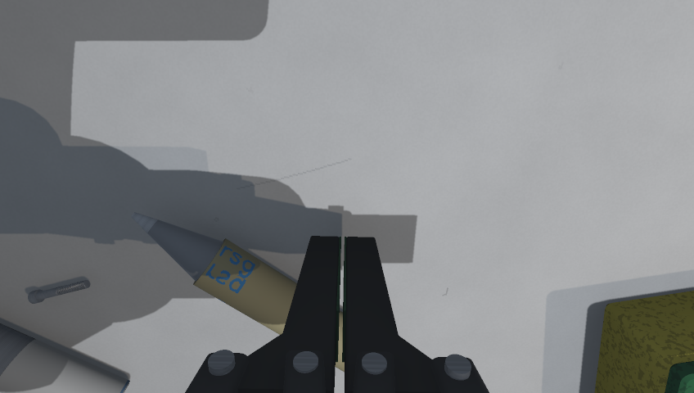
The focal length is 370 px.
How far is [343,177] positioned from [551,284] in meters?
0.091

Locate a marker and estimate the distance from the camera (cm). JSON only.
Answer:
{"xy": [230, 274], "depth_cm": 11.7}

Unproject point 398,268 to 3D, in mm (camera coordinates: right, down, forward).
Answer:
(19, 26, 137)

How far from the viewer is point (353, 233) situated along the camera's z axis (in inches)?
5.18

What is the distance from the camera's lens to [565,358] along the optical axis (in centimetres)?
15.7

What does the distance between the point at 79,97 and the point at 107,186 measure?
28 mm

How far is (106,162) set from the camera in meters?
0.119

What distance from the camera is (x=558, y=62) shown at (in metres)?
0.113

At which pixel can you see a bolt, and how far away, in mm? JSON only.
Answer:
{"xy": [56, 291], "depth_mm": 132}

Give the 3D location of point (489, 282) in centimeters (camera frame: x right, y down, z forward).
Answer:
(5.4, 3.3, 14.1)

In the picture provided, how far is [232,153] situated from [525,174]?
9.7 cm

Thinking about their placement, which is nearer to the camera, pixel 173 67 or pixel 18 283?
pixel 173 67

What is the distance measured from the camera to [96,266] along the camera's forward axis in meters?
0.133

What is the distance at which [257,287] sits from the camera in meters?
0.120

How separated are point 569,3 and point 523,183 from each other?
55 mm

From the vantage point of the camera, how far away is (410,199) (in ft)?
0.418

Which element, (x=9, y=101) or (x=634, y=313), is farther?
(x=634, y=313)

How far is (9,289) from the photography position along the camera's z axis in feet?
0.443
